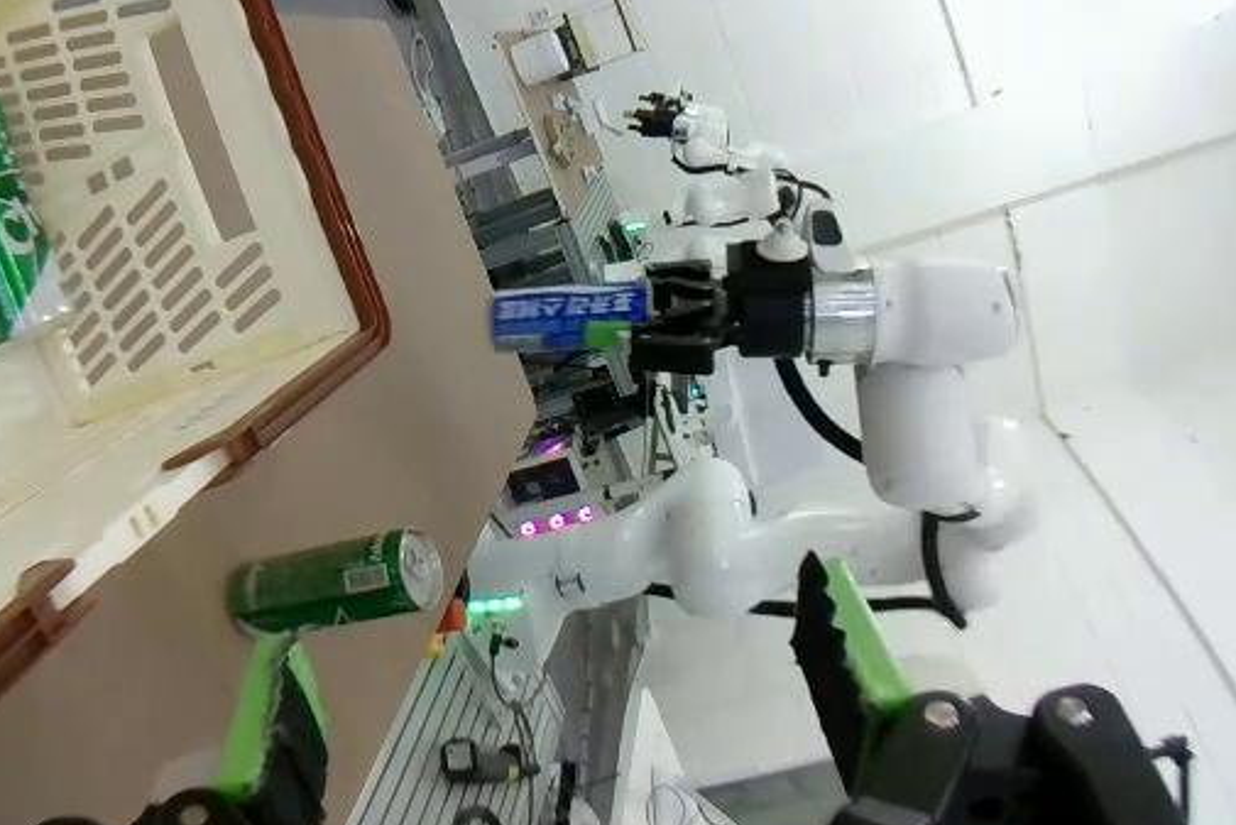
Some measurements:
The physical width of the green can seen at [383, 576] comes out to 4.7 cm.
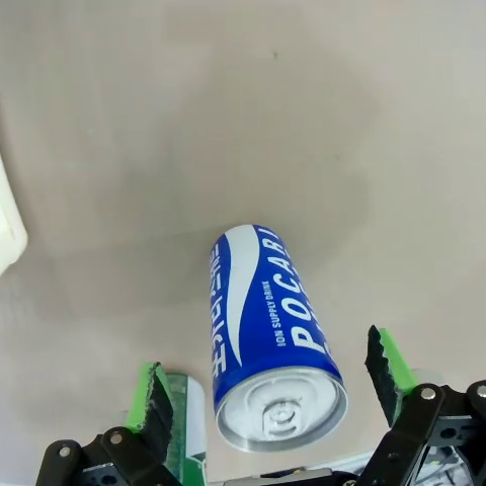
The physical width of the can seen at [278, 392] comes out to 4.6 cm.
